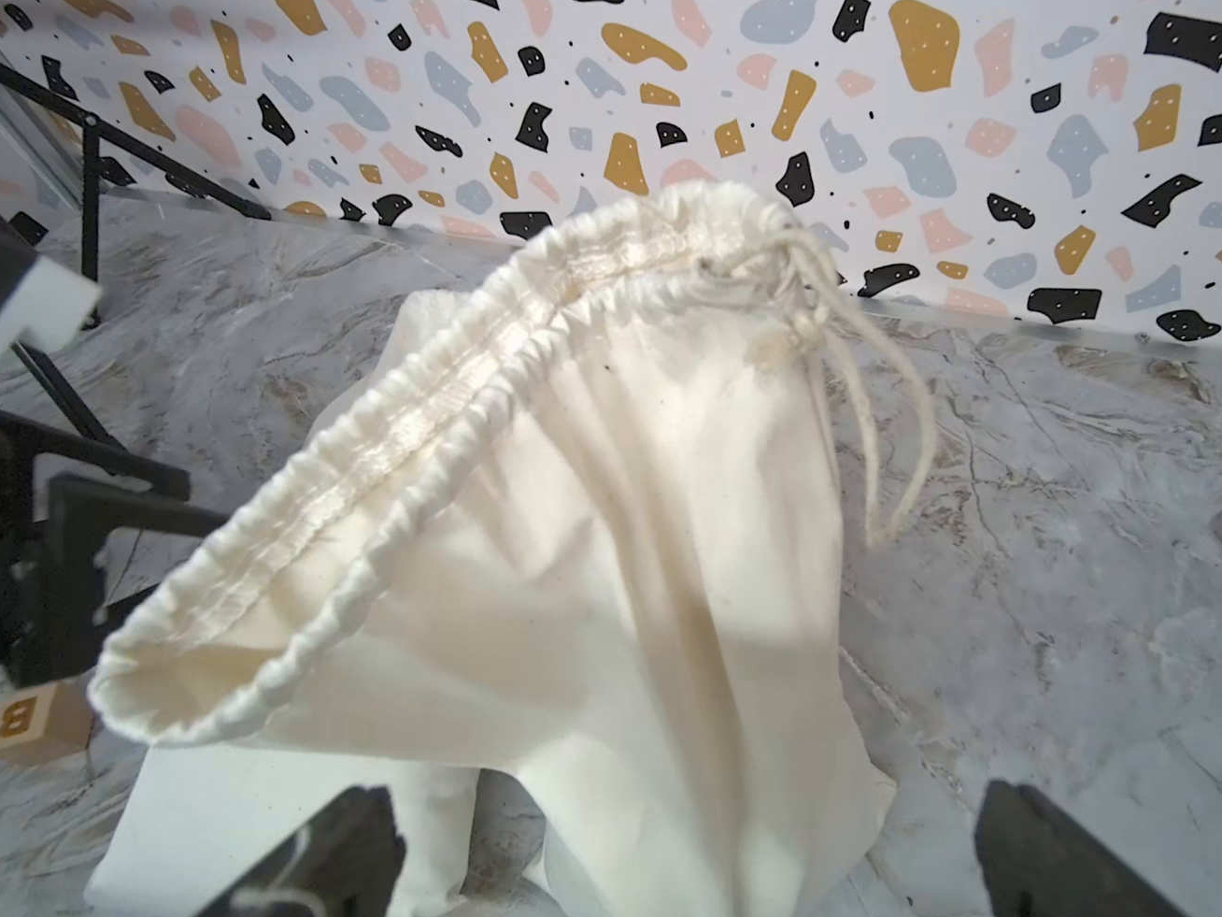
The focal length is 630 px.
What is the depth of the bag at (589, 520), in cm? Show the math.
True span ≈ 15.4 cm
Edges: (479, 766), (740, 185)
Span in pixels = √((740 - 479)² + (766 - 185)²) = 637 px
Distance = focal length × true span / span in pixels = 630 × 15.4 / 637 = 15.2 cm
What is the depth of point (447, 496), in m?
0.122
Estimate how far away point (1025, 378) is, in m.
0.496
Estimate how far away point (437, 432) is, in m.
0.132
